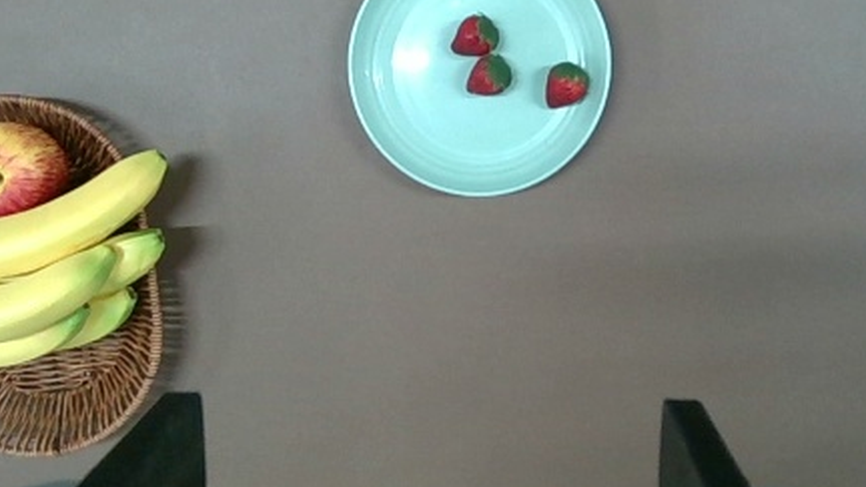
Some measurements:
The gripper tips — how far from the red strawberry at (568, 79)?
roughly 17.2 inches
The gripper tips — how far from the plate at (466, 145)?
roughly 17.7 inches
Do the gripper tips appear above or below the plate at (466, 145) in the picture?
below
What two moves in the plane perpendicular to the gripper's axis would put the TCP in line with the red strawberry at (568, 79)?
2.9 inches right, 3.0 inches up
